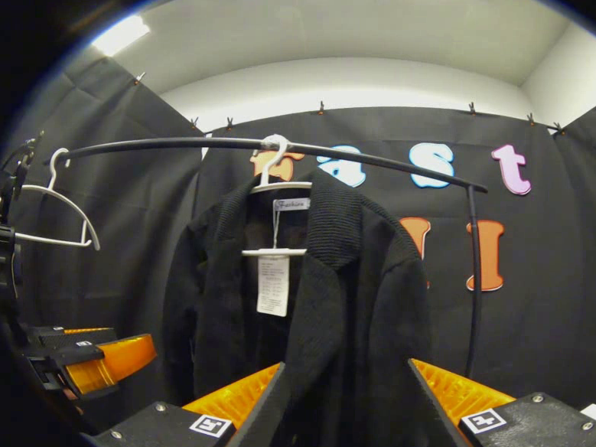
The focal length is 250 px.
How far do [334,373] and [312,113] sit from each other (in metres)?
1.284

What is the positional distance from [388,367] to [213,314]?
0.737ft

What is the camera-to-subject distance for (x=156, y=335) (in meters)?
0.854

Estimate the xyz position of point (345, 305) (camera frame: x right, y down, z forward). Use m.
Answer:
(0.045, 0.091, 0.226)

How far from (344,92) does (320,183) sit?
1293 mm

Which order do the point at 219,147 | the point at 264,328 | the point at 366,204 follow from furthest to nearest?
1. the point at 219,147
2. the point at 264,328
3. the point at 366,204

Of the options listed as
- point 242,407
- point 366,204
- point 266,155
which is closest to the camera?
point 242,407

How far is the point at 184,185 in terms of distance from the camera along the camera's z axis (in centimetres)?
119.6

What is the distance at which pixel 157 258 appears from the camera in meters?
0.990

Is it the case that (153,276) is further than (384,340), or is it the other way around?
(153,276)

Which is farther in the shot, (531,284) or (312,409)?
(531,284)

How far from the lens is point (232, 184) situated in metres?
1.224

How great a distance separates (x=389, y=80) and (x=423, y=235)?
3.967ft

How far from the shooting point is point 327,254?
233 mm

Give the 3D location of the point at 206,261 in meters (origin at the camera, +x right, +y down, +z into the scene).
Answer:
(-0.144, 0.062, 0.358)

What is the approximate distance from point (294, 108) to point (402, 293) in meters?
1.378

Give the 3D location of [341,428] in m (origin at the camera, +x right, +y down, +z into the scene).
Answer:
(0.036, 0.267, 0.187)

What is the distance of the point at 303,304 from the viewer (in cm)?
21.5

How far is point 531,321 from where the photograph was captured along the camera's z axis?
0.580m

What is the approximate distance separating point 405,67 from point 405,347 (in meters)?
1.892

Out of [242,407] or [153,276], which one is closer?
[242,407]

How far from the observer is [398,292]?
0.653ft

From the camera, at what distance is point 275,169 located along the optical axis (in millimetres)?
1153
